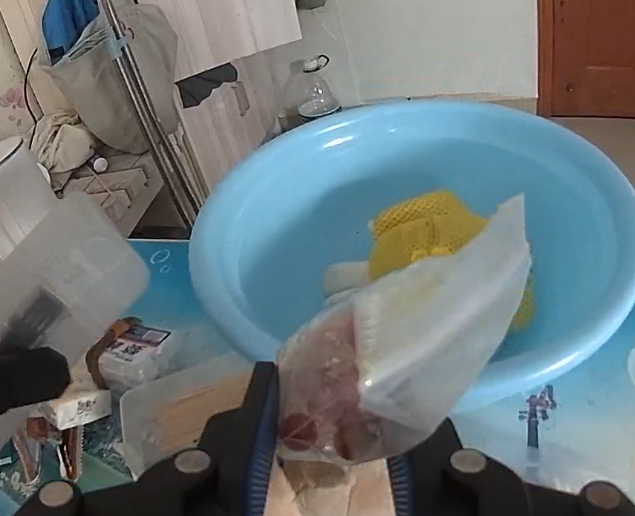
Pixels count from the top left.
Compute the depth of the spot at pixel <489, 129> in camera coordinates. Roughly 12.0 inches from the viewpoint.
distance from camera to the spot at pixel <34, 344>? 5.0 inches or so.
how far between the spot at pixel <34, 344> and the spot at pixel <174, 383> The distance is about 5.3 inches.
